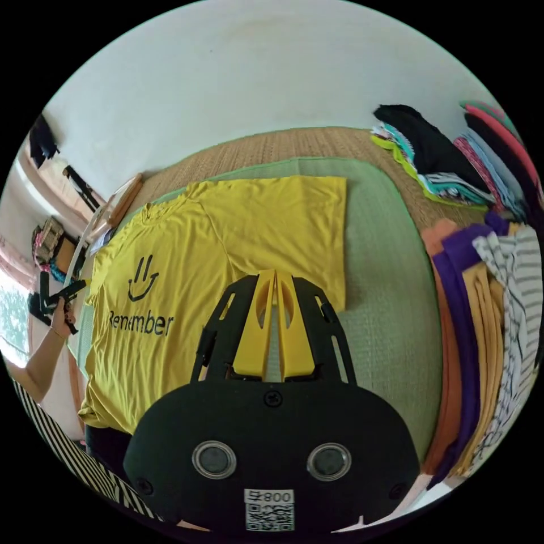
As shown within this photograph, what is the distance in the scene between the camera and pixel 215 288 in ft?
0.890

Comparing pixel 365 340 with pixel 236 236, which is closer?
pixel 365 340

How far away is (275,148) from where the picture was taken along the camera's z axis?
1.389 feet

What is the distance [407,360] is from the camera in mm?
166

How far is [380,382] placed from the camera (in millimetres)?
169

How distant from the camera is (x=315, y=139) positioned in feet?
1.361

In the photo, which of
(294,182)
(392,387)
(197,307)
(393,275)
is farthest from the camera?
(294,182)

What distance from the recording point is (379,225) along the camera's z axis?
9.96 inches

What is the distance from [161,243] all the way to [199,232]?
0.449ft

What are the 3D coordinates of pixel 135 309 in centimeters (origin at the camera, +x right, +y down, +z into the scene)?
(-34.1, 8.0, 29.6)

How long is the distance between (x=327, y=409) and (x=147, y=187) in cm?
97.7

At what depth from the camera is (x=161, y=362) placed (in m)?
0.233

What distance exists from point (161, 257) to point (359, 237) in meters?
0.448

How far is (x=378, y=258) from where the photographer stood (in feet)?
0.763

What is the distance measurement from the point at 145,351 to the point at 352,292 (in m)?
0.414

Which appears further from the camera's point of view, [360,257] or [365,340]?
[360,257]

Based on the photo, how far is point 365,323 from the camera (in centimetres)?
20.4

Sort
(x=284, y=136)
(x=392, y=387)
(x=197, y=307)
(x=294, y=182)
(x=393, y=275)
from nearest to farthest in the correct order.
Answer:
(x=392, y=387)
(x=393, y=275)
(x=197, y=307)
(x=294, y=182)
(x=284, y=136)

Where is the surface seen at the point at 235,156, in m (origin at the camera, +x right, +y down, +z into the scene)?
(-0.137, -0.422, 0.452)

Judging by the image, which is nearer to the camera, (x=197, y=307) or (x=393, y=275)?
(x=393, y=275)

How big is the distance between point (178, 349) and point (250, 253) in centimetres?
22.4

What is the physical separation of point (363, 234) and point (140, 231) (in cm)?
64.7

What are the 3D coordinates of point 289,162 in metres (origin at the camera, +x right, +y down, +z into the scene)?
(0.041, -0.318, 0.374)
